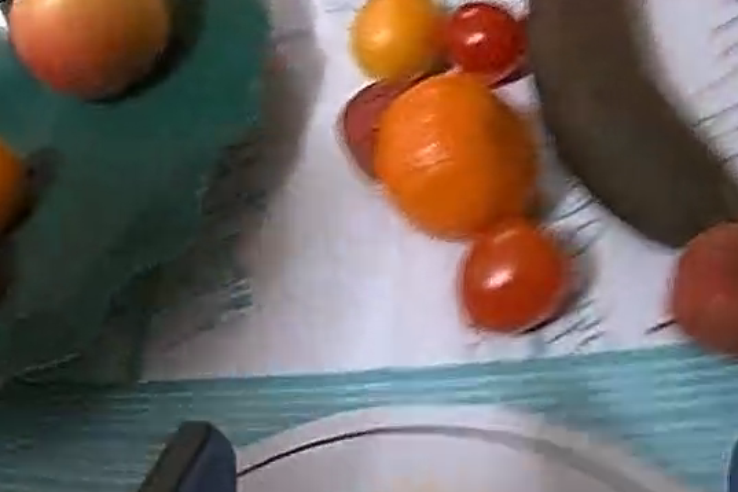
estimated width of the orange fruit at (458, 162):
44 millimeters
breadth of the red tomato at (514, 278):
28 millimeters
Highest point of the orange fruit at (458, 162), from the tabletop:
44 millimeters
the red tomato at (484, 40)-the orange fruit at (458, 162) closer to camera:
the orange fruit
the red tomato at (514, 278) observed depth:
207 millimeters
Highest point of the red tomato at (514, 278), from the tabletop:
24 millimeters
